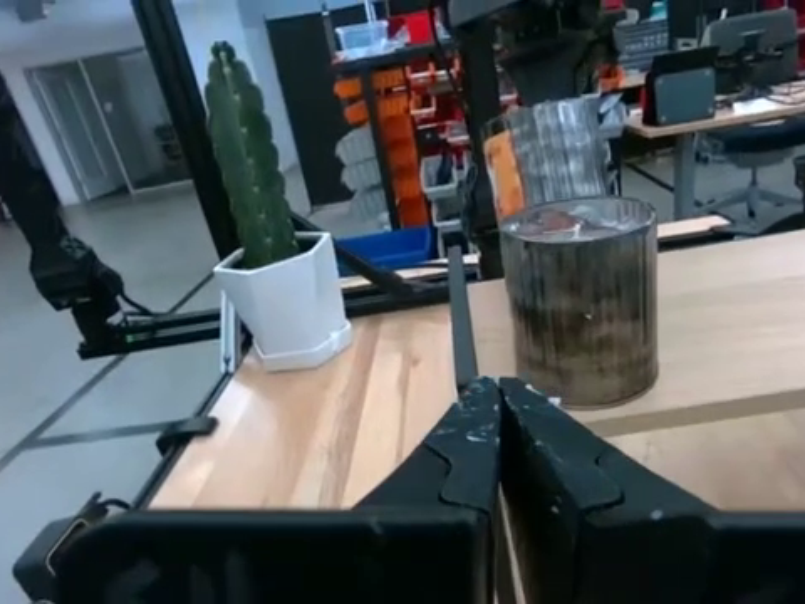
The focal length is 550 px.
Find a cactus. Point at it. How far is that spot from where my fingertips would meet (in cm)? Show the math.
Where the fingertips would meet: at (493, 398), depth ≈ 10.9 cm
Cactus: at (242, 133), depth ≈ 59.1 cm
Forward = object depth - fingertip depth = 59.1 - 10.9 = 48.2 cm
Right of the fingertips ≈ -22.7 cm
Down from the fingertips ≈ -20.6 cm
Total distance = √(forward² + right² + down²) = √(48.2² + (-22.7)² + (-20.6)²) = 57.1 cm
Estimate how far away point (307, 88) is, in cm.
446.9
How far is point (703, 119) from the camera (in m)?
2.185
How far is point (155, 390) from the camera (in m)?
2.609
